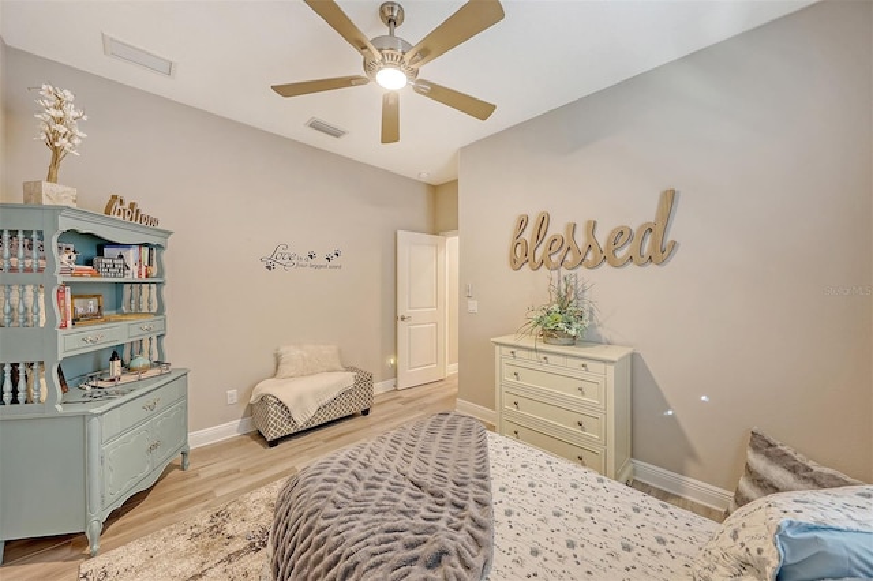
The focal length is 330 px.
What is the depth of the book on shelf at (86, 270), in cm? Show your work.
Edges: (71, 272), (99, 273)
True size ≈ 16.6 cm
Size in the image = sqrt((99 - 71)^2 + (273 - 272)^2) = 28 px
Depth = focal length * true size / size in the image = 330 * 16.6 / 28 = 195.6 cm
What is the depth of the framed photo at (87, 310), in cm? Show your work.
Edges: (71, 309), (102, 309)
True size ≈ 19.4 cm
Size in the image = 102 - 71 = 31 px
Depth = focal length * true size / size in the image = 330 * 19.4 / 31 = 206.5 cm
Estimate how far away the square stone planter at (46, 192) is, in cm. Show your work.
Edges: (22, 191), (77, 195)
True size ≈ 27.9 cm
Size in the image = sqrt((77 - 22)^2 + (195 - 191)^2) = 55 px
Depth = focal length * true size / size in the image = 330 * 27.9 / 55 = 167.4 cm
